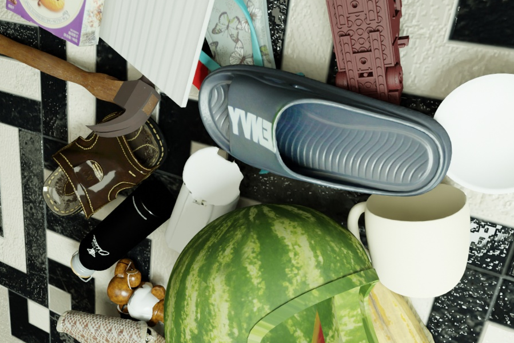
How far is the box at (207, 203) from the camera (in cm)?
65.6
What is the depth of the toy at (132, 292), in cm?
79.5
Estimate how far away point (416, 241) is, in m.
0.492
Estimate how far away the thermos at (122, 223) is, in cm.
78.1
